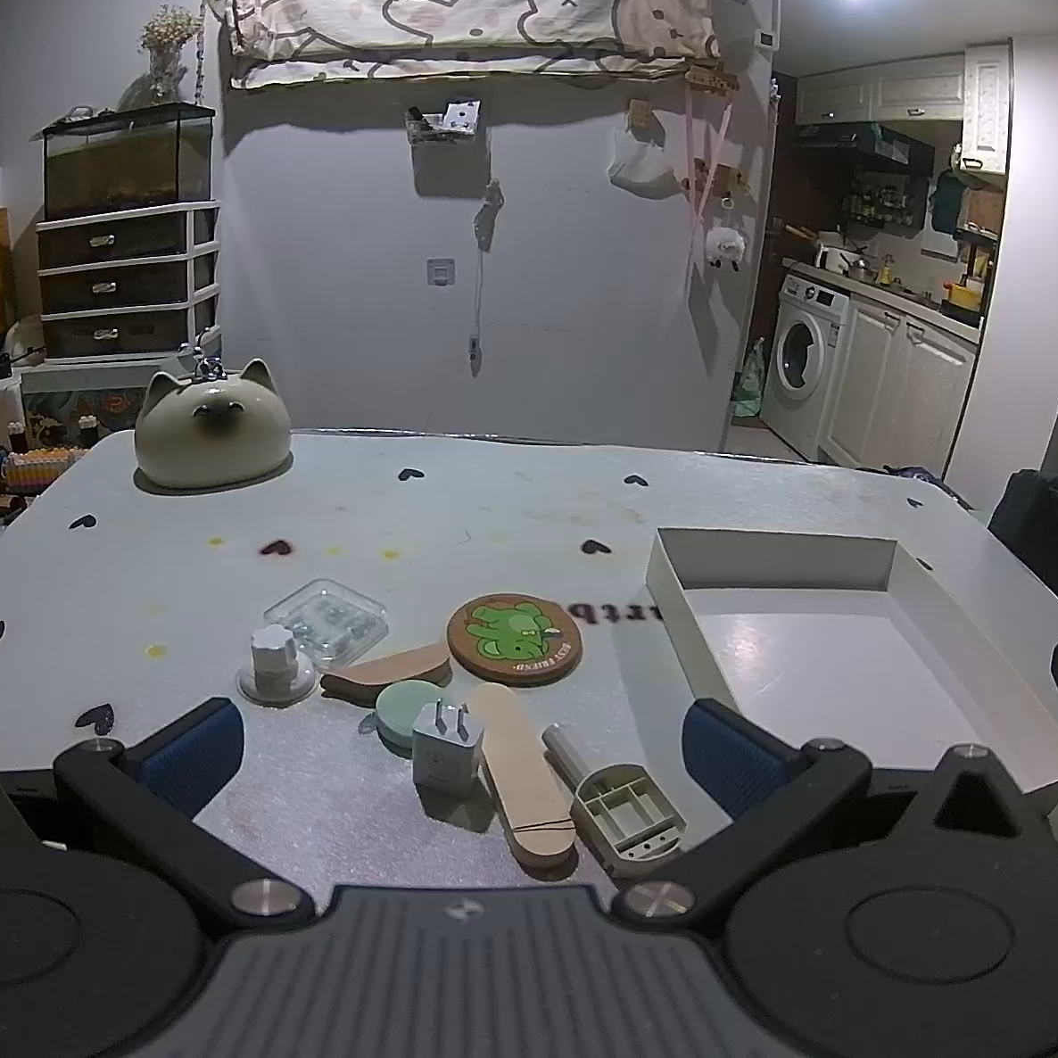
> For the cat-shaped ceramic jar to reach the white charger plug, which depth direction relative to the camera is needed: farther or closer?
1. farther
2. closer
2
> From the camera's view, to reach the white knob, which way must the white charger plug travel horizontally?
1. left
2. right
1
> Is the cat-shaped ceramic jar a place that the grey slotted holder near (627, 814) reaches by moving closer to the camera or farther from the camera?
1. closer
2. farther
2
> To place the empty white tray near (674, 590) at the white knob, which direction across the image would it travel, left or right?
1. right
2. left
2
